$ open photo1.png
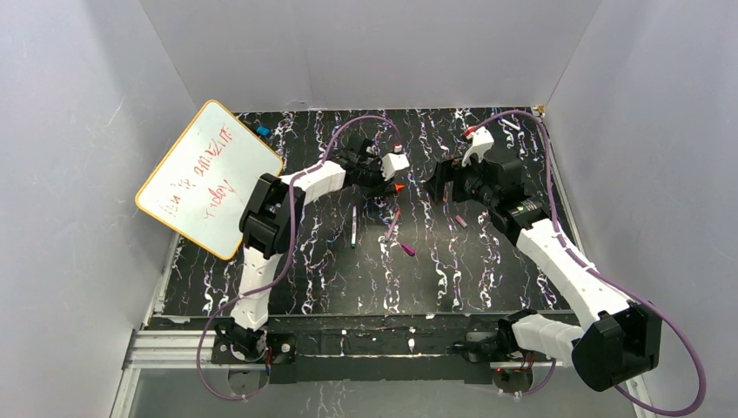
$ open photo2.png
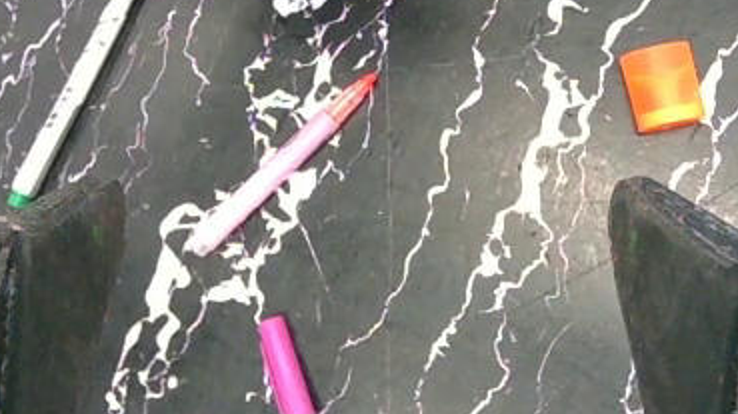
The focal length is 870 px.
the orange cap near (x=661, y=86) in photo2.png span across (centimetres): 2.8
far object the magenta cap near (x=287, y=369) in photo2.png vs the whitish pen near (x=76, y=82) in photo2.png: whitish pen
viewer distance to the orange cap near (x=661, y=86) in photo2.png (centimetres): 33.2
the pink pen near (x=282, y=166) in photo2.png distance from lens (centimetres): 36.4
